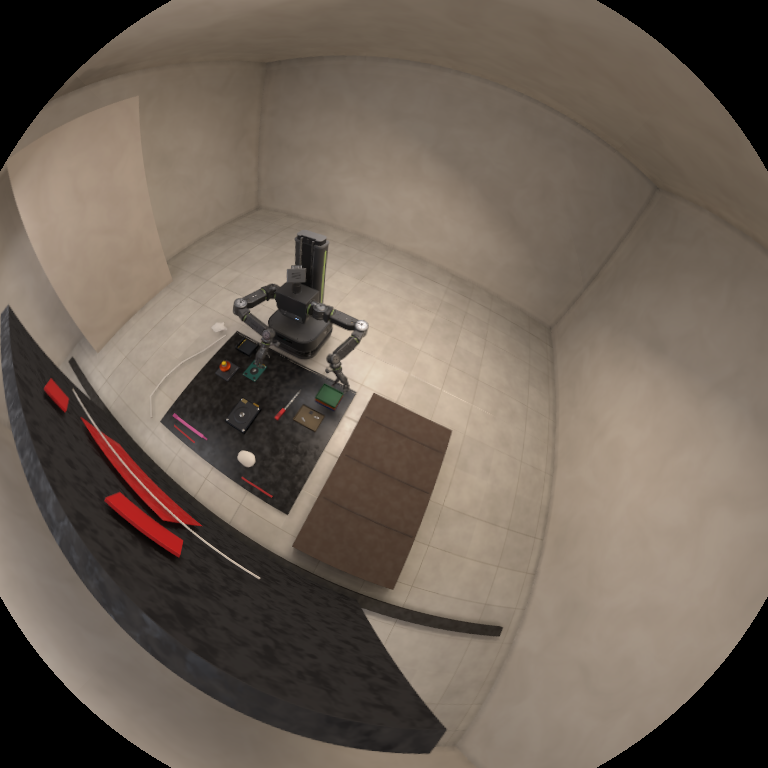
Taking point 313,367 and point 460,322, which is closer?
point 313,367

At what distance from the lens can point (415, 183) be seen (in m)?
2.488

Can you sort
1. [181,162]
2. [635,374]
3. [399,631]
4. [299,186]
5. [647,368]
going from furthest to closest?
1. [299,186]
2. [181,162]
3. [635,374]
4. [647,368]
5. [399,631]

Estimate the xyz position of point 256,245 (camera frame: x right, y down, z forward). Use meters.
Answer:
(-1.621, -1.761, 2.776)

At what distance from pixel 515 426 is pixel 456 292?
5.798 ft

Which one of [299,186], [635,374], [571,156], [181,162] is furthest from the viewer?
[299,186]

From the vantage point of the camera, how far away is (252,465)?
4.957 ft

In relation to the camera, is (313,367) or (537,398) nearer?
(313,367)

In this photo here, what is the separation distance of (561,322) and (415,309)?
208.0cm

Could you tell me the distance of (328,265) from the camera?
9.126 ft

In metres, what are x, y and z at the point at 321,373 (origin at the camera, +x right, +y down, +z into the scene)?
(-0.485, -0.082, 2.014)

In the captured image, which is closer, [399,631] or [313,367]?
[399,631]

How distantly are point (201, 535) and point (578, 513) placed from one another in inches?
92.16

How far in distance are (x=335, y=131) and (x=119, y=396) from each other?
3.692 metres

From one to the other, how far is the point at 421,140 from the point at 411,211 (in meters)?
0.949

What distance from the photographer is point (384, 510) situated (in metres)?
1.447

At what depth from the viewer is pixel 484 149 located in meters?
1.873

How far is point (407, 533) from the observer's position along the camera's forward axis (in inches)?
54.97

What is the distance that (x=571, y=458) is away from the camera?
1.826 m

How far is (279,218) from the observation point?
3.264m

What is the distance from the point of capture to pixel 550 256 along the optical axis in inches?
97.57

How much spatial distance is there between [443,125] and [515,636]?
15.442 ft

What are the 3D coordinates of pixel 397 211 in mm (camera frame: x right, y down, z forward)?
(171, -2187, 2861)
